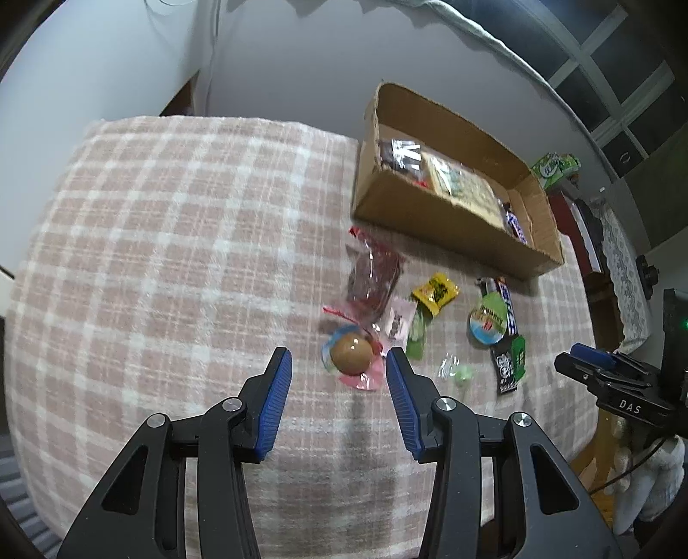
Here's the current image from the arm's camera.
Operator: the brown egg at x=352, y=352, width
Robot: Approx. 2.7 cm.
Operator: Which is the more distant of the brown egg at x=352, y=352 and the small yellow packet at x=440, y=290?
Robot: The small yellow packet.
